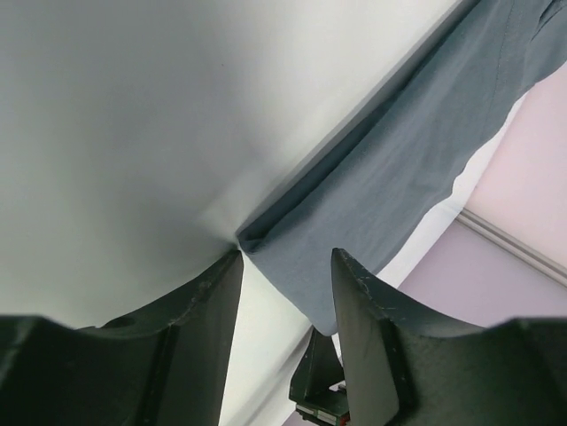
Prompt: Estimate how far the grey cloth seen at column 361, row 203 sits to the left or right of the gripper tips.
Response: Close to 47 mm to the right.

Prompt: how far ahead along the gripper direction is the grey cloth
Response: 56 mm forward.

